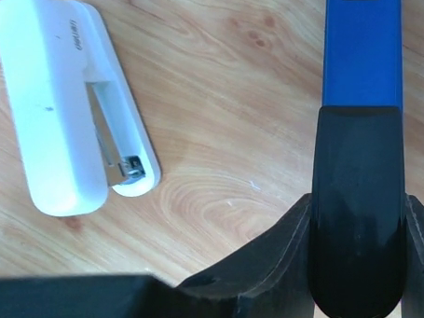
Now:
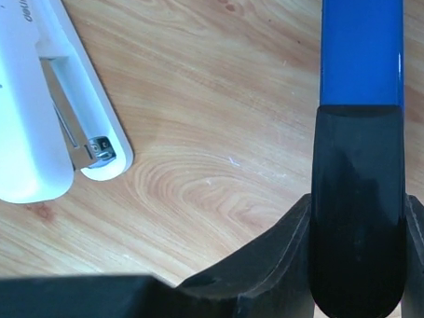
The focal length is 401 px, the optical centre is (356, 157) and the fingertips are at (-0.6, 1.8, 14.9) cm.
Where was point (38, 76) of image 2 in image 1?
[83, 98]
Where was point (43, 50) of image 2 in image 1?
[88, 76]
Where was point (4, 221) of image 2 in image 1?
[36, 229]
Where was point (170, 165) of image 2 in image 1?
[195, 185]
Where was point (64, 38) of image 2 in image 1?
[107, 65]
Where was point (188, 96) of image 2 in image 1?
[216, 122]
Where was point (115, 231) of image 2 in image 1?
[137, 245]
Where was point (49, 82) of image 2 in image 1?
[92, 104]
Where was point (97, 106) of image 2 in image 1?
[131, 128]
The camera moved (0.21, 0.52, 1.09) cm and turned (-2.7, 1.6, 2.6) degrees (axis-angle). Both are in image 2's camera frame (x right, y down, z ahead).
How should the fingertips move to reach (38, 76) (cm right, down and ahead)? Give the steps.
Match in image 1: (83, 98)
Lens distortion: small
Without the rotation = (83, 98) rotated by (2.7, -1.6, -2.6) degrees = (61, 90)
Parallax in x = 61 - 38 = 23 px
Pixels from centre = 61 - 356 = -295 px
Depth = (focal length × move right - pixels from centre × move ahead) / parallax = (401 × 0.21 - (-295) × 1.09) / 23 = (84.21 - (-321.55)) / 23 = 405.76 / 23 = 17.6 cm
Right of the camera ≈ -14.1 cm
Down from the camera ≈ -3.6 cm
From the fingertips = (right, down, depth) - fingertips = (-14.1, -3.6, 17.6) - (-0.6, 1.8, 14.9) = (-13.5, -5.4, 2.7) cm
Would the fingertips close on that exact spot? no
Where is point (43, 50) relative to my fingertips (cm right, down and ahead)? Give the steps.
Match in image 1: (88, 76)
Lens distortion: small
Without the rotation = (88, 76) rotated by (2.7, -1.6, -2.6) degrees = (65, 67)
Parallax in x = 65 - 43 = 22 px
Pixels from centre = 65 - 356 = -291 px
Depth = (focal length × move right - pixels from centre × move ahead) / parallax = (401 × 0.21 - (-291) × 1.09) / 22 = (84.21 - (-317.19)) / 22 = 401.4 / 22 = 18.2 cm
Right of the camera ≈ -14.4 cm
Down from the camera ≈ -4.9 cm
From the fingertips = (right, down, depth) - fingertips = (-14.4, -4.9, 18.2) - (-0.6, 1.8, 14.9) = (-13.8, -6.7, 3.3) cm
Would the fingertips close on that exact spot? no
